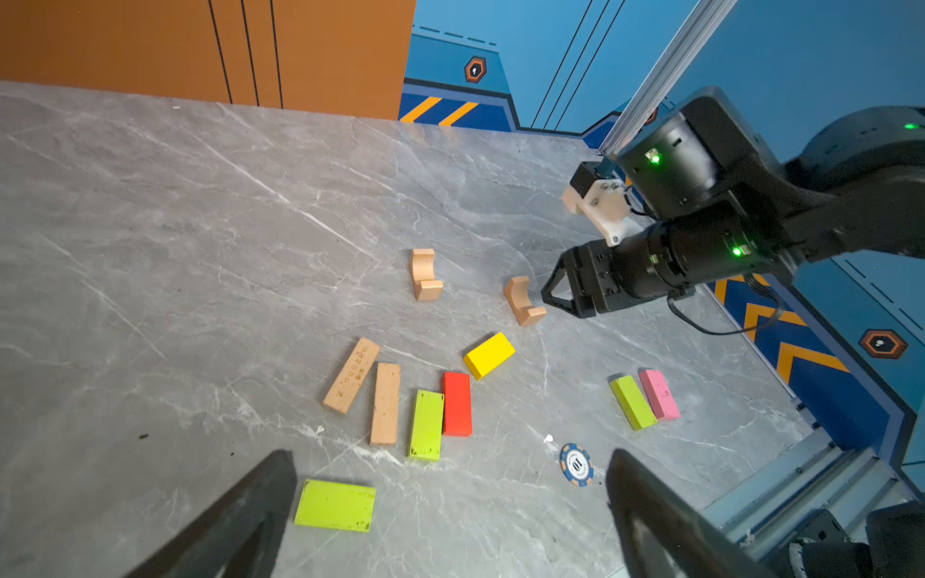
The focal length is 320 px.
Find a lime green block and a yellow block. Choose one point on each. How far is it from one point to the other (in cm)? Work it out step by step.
Lime green block: pixel (335, 506), depth ≈ 27.0 cm
Yellow block: pixel (483, 360), depth ≈ 38.6 cm
Offset across the image ≈ 16.1 cm
Depth offset = 38.6 − 27.0 = 11.6 cm
Straight-line distance = √(offset across the image² + depth offset²) = √(16.1² + 11.6²) = 19.8 cm
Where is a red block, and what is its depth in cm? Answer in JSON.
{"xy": [457, 394], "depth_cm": 35.4}
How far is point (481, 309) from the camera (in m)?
0.446
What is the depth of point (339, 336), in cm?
36.7
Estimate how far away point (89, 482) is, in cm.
24.6
